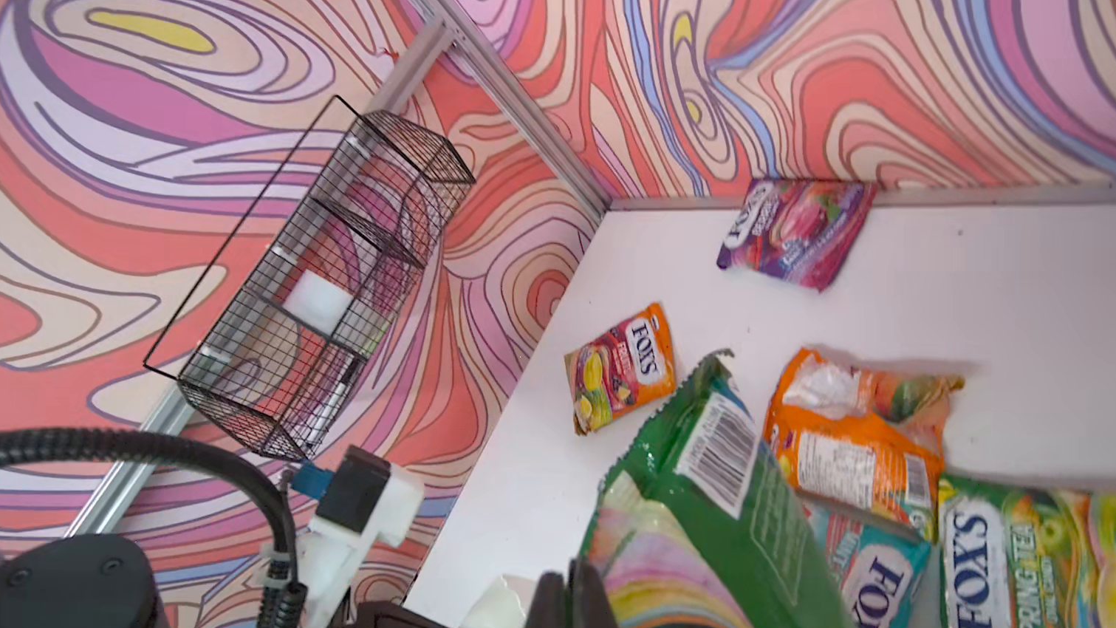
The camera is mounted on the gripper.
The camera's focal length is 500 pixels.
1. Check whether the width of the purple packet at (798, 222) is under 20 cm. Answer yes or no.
Yes.
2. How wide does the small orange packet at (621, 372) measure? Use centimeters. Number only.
14.2
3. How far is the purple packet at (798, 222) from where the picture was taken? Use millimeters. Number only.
566
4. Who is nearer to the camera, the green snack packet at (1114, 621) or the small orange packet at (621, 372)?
green snack packet
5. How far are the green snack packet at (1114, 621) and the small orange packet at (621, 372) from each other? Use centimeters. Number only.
42.7
